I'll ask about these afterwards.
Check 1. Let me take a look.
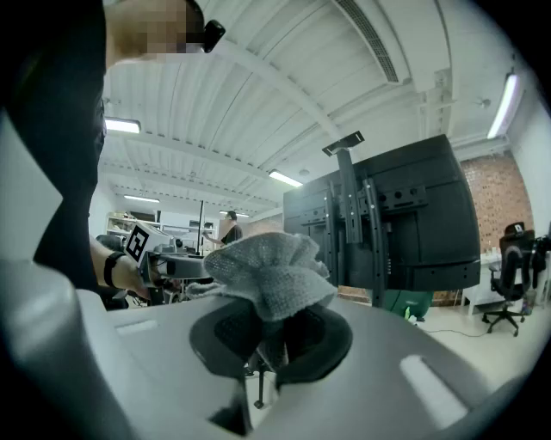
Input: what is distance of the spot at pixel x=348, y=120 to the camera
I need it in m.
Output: Estimated at 1.43 meters.
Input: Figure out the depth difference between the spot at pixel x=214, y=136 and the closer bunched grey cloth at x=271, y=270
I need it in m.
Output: It's 1.70 meters farther away.
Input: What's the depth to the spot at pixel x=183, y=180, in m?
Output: The spot at pixel x=183, y=180 sits about 3.00 meters away.
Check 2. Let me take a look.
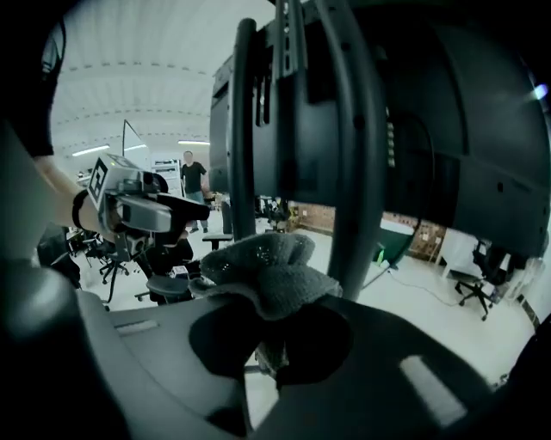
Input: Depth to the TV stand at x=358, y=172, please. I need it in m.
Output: It's 0.10 meters away.
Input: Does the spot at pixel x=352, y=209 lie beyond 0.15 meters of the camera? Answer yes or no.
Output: no
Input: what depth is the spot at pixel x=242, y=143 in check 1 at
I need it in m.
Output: Roughly 2.02 meters from the viewpoint.
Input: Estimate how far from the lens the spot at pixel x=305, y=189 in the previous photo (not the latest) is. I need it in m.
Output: 0.96 meters or so.
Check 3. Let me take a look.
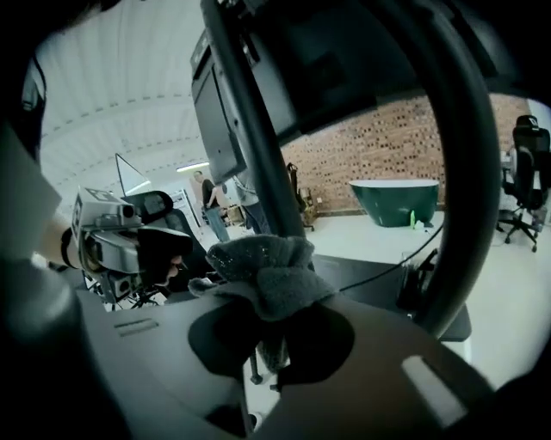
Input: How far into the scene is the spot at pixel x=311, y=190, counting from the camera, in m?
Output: The depth is 2.73 meters.
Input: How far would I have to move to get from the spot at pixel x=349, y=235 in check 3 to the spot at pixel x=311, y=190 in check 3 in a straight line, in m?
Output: Around 1.35 meters.
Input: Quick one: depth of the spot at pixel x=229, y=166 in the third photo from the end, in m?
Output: Around 2.35 meters.
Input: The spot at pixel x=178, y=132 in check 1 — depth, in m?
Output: Roughly 1.56 meters.
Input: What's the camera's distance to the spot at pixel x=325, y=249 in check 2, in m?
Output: I'd say 2.14 meters.
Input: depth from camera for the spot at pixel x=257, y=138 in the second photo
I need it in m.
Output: Roughly 0.29 meters from the viewpoint.
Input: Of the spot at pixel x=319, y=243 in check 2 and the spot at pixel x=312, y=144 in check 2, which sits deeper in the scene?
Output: It's the spot at pixel x=319, y=243 in check 2.
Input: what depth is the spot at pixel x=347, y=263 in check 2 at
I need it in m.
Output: The depth is 0.12 meters.
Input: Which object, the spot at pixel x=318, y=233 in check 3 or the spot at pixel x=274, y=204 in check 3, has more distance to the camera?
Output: The spot at pixel x=318, y=233 in check 3 sits farther back.
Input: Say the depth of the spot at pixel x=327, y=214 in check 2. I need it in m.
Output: I'd estimate 2.54 meters.
